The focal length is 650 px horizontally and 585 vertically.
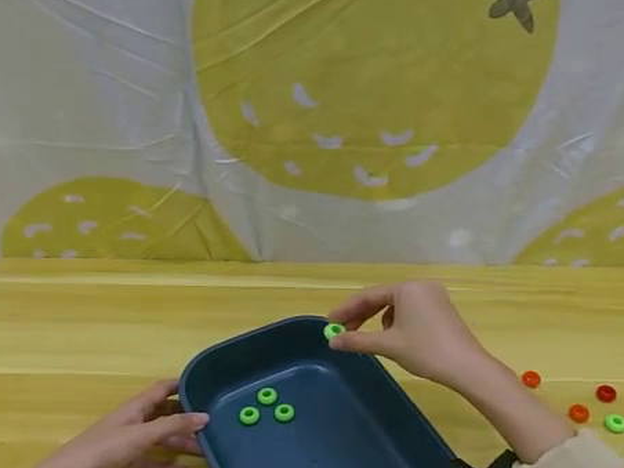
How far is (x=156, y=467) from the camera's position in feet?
1.78

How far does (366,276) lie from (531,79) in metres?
0.30

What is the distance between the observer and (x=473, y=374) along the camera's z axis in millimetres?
409

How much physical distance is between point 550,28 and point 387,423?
1.345 ft

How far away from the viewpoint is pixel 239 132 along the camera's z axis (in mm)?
633

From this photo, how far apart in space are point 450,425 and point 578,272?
307 mm

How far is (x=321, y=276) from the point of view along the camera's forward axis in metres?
0.76

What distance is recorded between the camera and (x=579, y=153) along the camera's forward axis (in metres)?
0.65

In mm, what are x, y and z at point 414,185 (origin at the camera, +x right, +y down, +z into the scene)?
(107, -57, 677)

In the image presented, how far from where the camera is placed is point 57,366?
63.1 centimetres

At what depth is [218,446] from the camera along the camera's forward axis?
22.14 inches

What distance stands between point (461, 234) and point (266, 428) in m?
0.32

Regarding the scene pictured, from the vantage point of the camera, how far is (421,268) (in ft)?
2.49

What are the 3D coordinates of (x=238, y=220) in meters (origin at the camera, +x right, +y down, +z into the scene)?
(-0.081, -0.016, 0.724)

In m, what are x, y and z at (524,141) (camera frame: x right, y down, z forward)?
(0.212, -0.102, 0.643)

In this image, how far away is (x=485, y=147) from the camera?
647 millimetres
